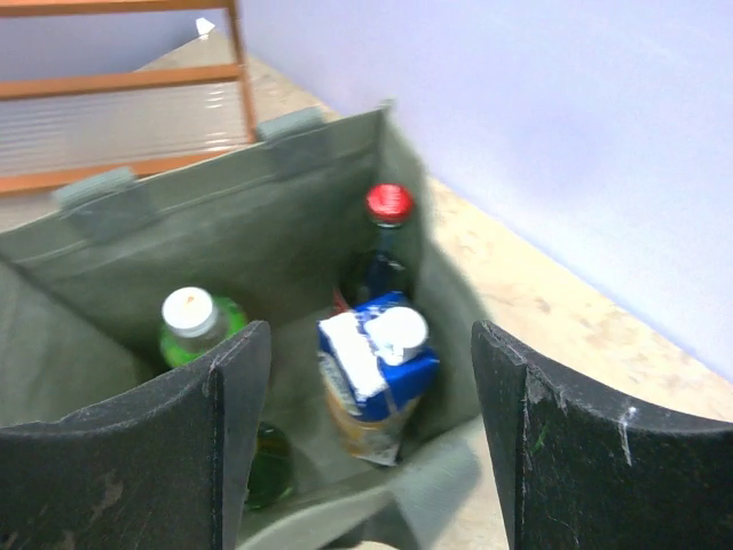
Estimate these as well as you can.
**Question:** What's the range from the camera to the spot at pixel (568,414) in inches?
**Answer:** The depth is 3.0 inches.

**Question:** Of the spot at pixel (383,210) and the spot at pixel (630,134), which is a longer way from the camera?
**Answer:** The spot at pixel (630,134) lies farther out.

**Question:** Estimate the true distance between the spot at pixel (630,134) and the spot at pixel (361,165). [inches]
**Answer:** Looks like 12.0 inches.

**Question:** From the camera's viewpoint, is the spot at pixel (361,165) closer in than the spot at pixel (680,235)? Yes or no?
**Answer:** Yes

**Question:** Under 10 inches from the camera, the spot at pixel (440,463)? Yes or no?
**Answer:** Yes

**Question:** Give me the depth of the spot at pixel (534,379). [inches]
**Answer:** I'd estimate 3.7 inches.

